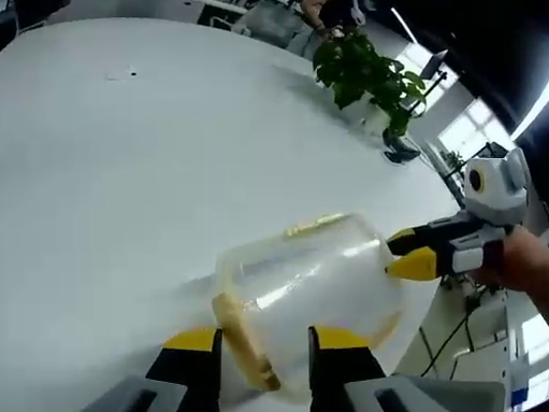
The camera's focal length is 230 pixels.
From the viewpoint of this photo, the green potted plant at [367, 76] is 49.9 centimetres away.
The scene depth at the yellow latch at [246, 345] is 10.3 centimetres.
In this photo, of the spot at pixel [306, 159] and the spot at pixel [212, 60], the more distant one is the spot at pixel [212, 60].
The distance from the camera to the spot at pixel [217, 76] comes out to 42.0 centimetres.
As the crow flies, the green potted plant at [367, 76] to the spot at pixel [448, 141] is 530.7 centimetres.
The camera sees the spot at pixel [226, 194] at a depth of 25.0 centimetres.
